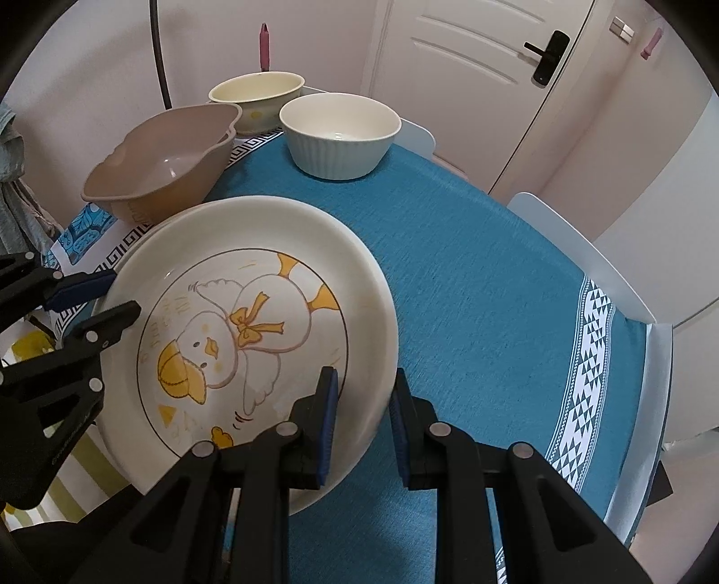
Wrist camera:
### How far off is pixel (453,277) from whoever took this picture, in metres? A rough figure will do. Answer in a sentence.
The distance between the lens and pixel (453,277) is 0.22 meters.

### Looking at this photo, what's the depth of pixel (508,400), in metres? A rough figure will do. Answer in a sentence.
Along the camera's viewing axis, pixel (508,400) is 0.18 meters out.

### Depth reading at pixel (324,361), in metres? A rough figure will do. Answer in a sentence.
Pixel (324,361) appears at a camera distance of 0.15 meters.

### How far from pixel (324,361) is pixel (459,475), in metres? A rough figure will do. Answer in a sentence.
The distance separating pixel (459,475) and pixel (324,361) is roughly 0.11 meters.

